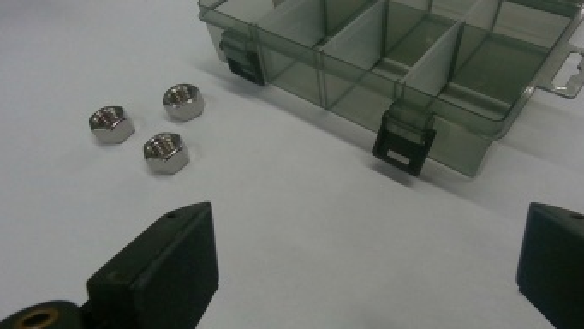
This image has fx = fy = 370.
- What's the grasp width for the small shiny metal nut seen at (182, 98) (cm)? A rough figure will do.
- 2 cm
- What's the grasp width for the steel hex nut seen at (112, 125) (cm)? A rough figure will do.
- 2 cm
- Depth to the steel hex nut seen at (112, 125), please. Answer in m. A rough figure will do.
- 0.22 m
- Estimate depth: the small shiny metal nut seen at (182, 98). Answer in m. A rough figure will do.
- 0.23 m
